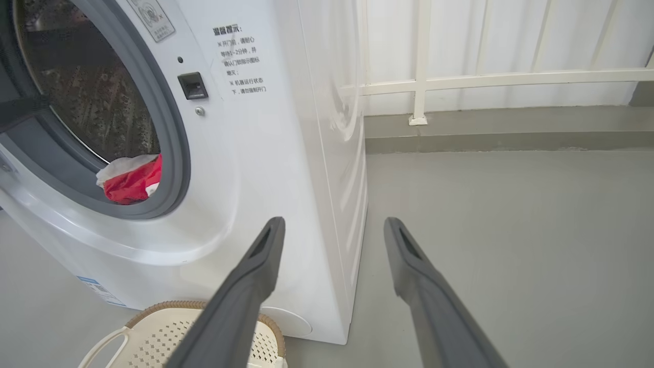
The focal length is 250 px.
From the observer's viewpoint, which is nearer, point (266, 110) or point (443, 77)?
point (266, 110)

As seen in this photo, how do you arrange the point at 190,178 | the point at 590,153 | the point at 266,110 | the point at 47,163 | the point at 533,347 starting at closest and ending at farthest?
the point at 266,110
the point at 190,178
the point at 47,163
the point at 533,347
the point at 590,153

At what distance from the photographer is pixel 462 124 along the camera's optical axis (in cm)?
103.4

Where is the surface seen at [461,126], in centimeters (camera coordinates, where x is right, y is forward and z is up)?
(55.6, 101.9, 31.7)

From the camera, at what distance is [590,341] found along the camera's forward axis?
0.41 meters

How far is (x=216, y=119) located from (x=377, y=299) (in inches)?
18.61

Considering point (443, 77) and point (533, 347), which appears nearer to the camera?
point (533, 347)

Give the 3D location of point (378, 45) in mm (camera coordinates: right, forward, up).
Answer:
(223, 1054, 674)

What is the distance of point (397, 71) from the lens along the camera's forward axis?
1086mm

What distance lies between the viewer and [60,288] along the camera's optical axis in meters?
0.70

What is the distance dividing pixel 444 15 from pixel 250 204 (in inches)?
44.83

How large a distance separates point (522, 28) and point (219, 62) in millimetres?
1223

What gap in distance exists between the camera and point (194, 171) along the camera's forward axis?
0.29 metres

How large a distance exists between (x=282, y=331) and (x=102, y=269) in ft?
1.21

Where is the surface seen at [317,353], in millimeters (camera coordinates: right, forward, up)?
(-17, 470, -286)

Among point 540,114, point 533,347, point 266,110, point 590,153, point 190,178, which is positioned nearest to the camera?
point 266,110

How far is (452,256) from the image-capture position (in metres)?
0.60

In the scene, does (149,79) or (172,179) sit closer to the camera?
(149,79)

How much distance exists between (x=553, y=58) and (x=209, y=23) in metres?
1.28

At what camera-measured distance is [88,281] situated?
0.53 meters

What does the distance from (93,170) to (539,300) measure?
86.2cm

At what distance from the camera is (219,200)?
0.30 metres

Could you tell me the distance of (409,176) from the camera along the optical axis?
910mm
